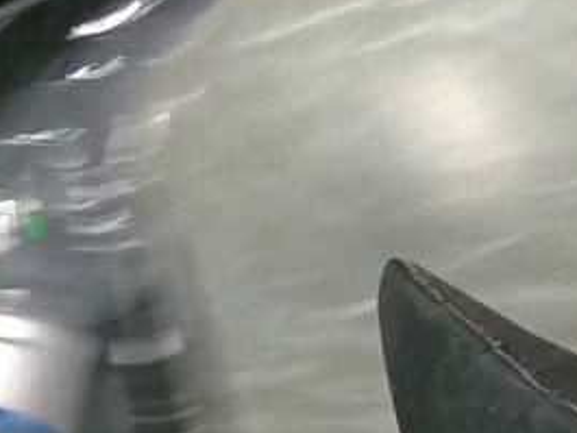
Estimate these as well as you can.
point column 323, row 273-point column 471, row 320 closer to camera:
point column 471, row 320
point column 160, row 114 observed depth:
62cm
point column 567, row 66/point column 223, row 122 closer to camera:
point column 567, row 66
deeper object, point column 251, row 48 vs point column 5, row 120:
point column 251, row 48
